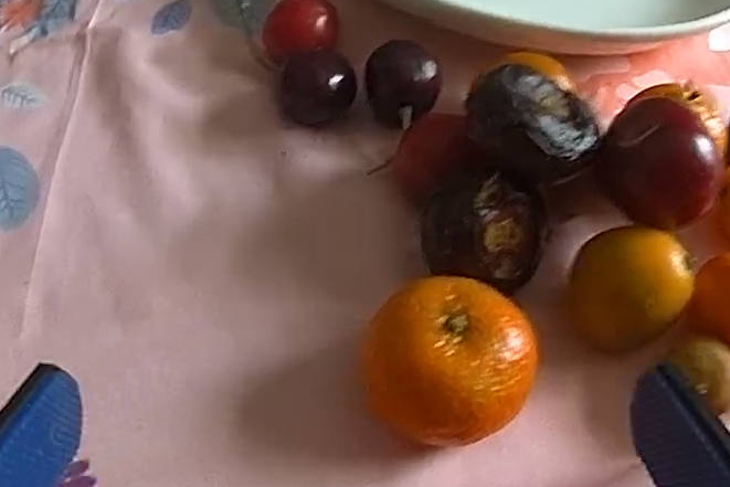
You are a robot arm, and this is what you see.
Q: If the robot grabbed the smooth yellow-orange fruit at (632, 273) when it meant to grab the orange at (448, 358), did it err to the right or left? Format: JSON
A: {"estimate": "right"}
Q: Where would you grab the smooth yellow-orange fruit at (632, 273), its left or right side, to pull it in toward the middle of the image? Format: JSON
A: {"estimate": "left"}
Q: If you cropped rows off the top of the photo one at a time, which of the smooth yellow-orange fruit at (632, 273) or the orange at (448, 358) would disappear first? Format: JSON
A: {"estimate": "the smooth yellow-orange fruit"}
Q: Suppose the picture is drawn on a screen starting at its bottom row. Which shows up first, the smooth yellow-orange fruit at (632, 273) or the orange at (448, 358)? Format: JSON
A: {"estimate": "the orange"}
